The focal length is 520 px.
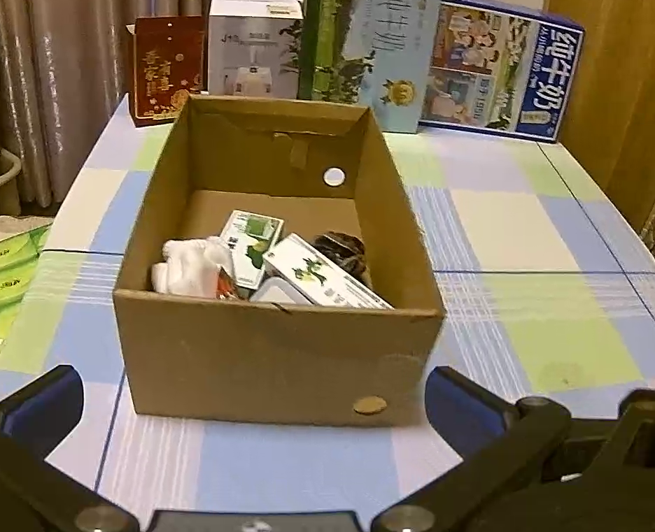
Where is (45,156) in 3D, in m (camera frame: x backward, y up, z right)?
(-1.684, 0.399, -1.026)

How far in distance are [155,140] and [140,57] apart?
126mm

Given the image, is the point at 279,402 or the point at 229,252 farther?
the point at 229,252

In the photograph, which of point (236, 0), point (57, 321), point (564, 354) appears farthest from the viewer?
point (236, 0)

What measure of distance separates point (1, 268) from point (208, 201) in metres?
0.40

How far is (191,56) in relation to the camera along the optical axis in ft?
2.32

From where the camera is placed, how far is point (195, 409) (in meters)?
0.38

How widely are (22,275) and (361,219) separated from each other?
20.76 inches

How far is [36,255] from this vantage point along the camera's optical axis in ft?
2.48

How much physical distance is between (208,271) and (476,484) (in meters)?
0.37

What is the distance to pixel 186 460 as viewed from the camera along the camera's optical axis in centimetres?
35.8

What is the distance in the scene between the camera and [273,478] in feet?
1.18

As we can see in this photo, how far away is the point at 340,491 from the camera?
0.36 meters

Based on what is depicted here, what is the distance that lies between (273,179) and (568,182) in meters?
0.49

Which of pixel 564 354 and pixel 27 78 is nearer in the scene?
pixel 564 354

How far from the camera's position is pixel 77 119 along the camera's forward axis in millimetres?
1638

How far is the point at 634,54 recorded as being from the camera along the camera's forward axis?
89.9 cm

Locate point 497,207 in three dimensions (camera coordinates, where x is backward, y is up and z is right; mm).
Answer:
(-699, 78, 238)

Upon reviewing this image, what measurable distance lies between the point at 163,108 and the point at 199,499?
59.6 centimetres

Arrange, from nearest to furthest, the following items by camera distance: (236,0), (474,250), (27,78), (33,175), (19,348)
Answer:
1. (19,348)
2. (474,250)
3. (236,0)
4. (27,78)
5. (33,175)

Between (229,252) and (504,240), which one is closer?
(229,252)

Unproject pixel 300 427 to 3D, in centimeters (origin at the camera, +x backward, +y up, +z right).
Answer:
(-39.7, -12.7, -1.9)

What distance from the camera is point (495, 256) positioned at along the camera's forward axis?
612mm
